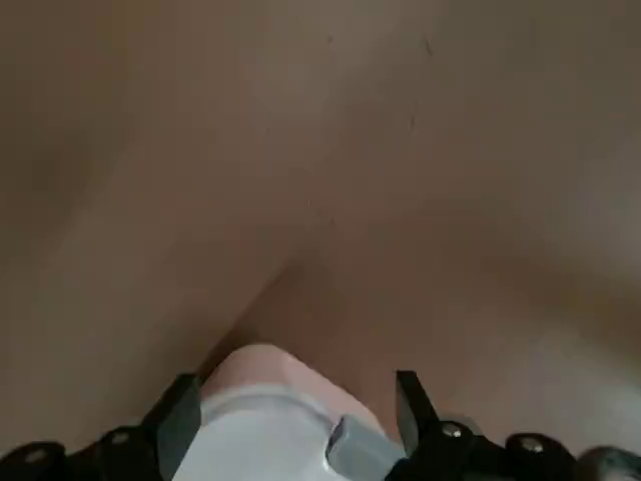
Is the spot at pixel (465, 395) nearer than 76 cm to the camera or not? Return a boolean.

True

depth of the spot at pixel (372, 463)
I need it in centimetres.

About 26.8 cm

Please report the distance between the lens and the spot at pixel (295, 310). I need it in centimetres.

About 40.3 cm

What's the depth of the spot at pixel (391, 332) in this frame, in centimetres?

About 42.3 cm

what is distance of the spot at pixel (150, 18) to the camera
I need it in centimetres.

About 34.1 cm

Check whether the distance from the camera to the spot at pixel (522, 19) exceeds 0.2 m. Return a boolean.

True

